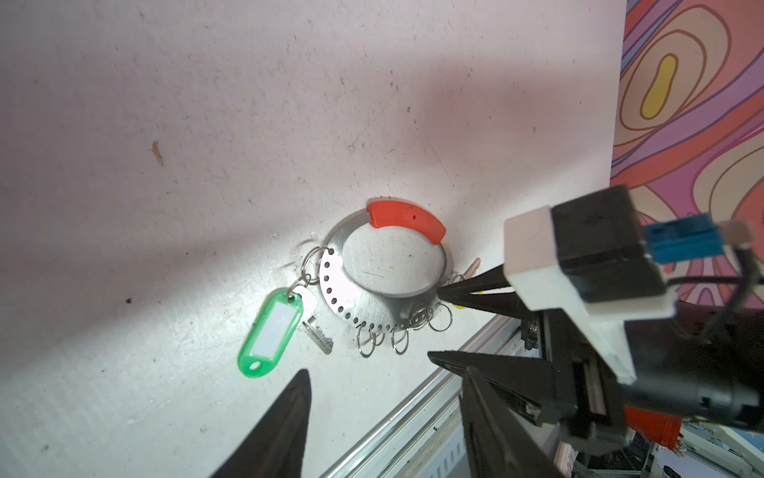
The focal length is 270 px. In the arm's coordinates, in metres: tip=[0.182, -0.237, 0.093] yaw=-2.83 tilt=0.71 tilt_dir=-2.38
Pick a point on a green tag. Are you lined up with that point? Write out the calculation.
Green tag: pixel (277, 322)
Going straight down, the gripper lands at: (295, 305)
Gap right in the image ≈ -0.011 m
Gap up in the image ≈ -0.007 m
Image right, in the arm's axes = (cos(yaw), sin(yaw)) = (cos(-2.83), sin(-2.83)) = (-0.952, -0.307)
Image up, in the arm's axes = (-sin(yaw), cos(yaw)) = (0.307, -0.952)
Move = gap right · image right + gap up · image up = -0.011 · (-0.952, -0.307) + (-0.007) · (0.307, -0.952) = (0.008, 0.010) m
Target = tip + move = (0.182, -0.237) + (0.008, 0.010) = (0.190, -0.227) m
Distance to move = √(0.008² + 0.010²) = 0.013 m
Lined up (within 0.02 m)? 0.013 < 0.02, so yes
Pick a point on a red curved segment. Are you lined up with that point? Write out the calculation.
Red curved segment: pixel (391, 213)
Going straight down, the gripper lands at: (295, 305)
Gap right in the image ≈ 0.073 m
Gap up in the image ≈ 0.047 m
Image right, in the arm's axes = (cos(yaw), sin(yaw)) = (cos(-2.83), sin(-2.83)) = (-0.952, -0.307)
Image up, in the arm's axes = (-sin(yaw), cos(yaw)) = (0.307, -0.952)
Move = gap right · image right + gap up · image up = 0.073 · (-0.952, -0.307) + 0.047 · (0.307, -0.952) = (-0.055, -0.067) m
Target = tip + move = (0.182, -0.237) + (-0.055, -0.067) = (0.127, -0.304) m
Distance to move = √((-0.055)² + (-0.067)²) = 0.087 m
Lined up (within 0.02 m)? 0.087 ≥ 0.02, so no
